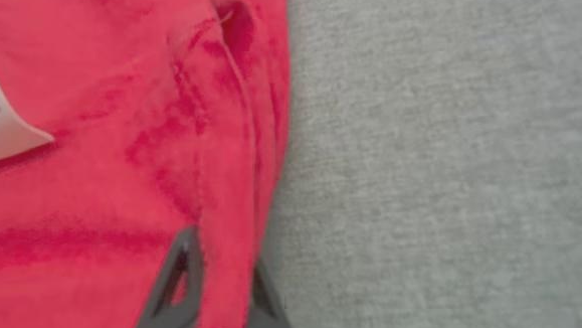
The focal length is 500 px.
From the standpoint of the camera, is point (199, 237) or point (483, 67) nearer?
point (199, 237)

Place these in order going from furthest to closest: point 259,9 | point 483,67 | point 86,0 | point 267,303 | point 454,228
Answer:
1. point 86,0
2. point 259,9
3. point 483,67
4. point 454,228
5. point 267,303

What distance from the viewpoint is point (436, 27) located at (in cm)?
14.4

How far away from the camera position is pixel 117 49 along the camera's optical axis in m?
0.16

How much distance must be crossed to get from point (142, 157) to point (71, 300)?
0.137 feet

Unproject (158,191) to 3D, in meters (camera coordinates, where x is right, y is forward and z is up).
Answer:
(-0.034, 0.122, -0.006)

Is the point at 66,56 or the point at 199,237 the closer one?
the point at 199,237

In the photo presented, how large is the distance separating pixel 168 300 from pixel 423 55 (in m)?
0.09

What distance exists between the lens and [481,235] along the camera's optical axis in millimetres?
108

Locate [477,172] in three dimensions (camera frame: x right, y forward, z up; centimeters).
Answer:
(4.1, 11.6, -0.2)

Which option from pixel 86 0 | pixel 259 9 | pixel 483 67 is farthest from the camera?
pixel 86 0

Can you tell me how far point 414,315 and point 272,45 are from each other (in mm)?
83

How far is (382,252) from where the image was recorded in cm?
10.9

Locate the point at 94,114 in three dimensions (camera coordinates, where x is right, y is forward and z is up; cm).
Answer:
(-5.9, 14.2, 1.6)

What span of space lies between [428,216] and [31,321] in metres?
0.10

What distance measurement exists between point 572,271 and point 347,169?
5.1 centimetres

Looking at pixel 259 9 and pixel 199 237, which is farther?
pixel 259 9

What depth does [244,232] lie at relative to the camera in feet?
0.33

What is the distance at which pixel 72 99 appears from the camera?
0.481 feet

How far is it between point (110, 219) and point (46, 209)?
0.069 feet

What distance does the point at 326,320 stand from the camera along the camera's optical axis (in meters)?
0.10

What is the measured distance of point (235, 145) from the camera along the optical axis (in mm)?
113

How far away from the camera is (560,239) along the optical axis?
0.10 metres
